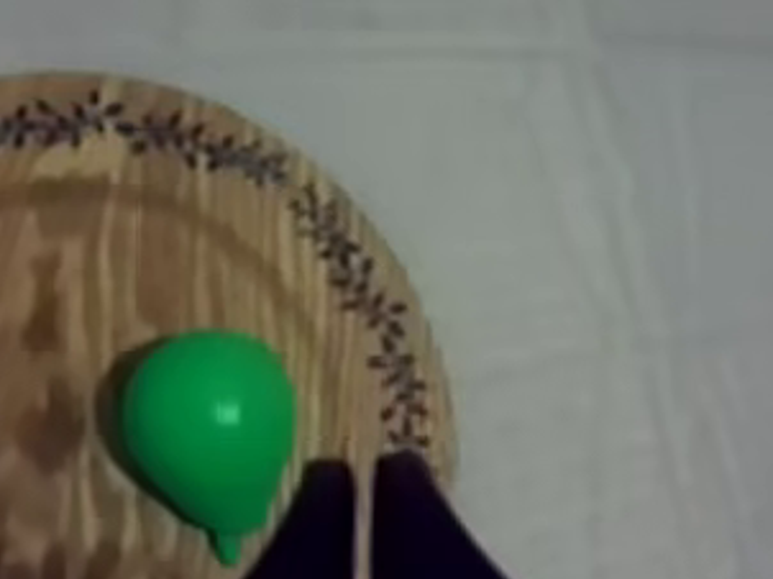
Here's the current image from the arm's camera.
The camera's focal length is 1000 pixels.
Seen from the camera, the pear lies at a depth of 39 centimetres.
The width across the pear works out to 8 centimetres.
